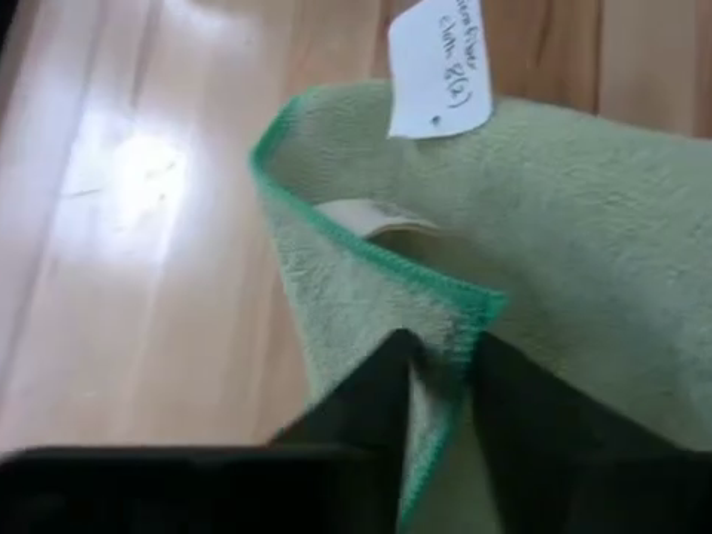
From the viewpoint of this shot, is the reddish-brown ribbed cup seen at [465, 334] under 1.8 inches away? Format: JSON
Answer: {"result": null}
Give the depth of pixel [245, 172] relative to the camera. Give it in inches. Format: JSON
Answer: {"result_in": 8.5}
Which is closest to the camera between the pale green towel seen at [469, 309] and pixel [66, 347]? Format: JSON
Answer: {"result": "pale green towel seen at [469, 309]"}
